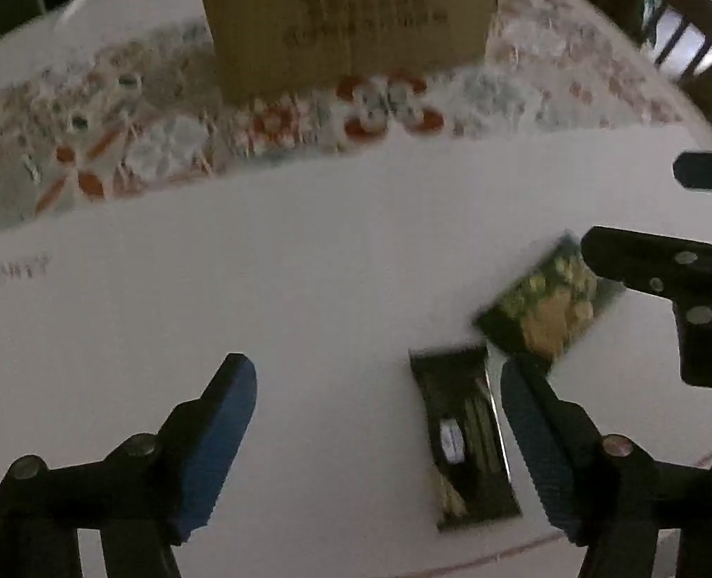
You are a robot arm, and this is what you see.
Which of these is closer to the viewer: pixel column 247, row 535 or pixel column 47, row 83?
(A) pixel column 247, row 535
(B) pixel column 47, row 83
(A) pixel column 247, row 535
Based on this photo, what's the distance between pixel column 16, row 261 and pixel column 204, row 183?
(A) 643 millimeters
(B) 173 millimeters
(C) 1239 millimeters
(D) 333 millimeters
(B) 173 millimeters
What distance is pixel column 590, row 43 from the camera at?
(A) 192 millimeters
(B) 361 millimeters
(C) 1278 millimeters
(D) 680 millimeters
(B) 361 millimeters
Give me the depth of pixel column 554, row 104.
(A) 309 millimeters
(B) 489 millimeters
(A) 309 millimeters
Q: distance between pixel column 554, row 104 and pixel column 47, row 83?
(A) 277 millimeters
(B) 192 millimeters
(C) 398 millimeters
(D) 572 millimeters
(D) 572 millimeters
Work out how far pixel column 393, row 193 is from the camera's viewpoint.
(A) 269 millimeters
(B) 500 millimeters
(C) 78 millimeters
(D) 145 millimeters
(A) 269 millimeters
So how far away from us is pixel column 16, row 261 in this picture?
(A) 262 millimeters
(B) 548 millimeters
(C) 125 millimeters
(D) 60 millimeters
(A) 262 millimeters
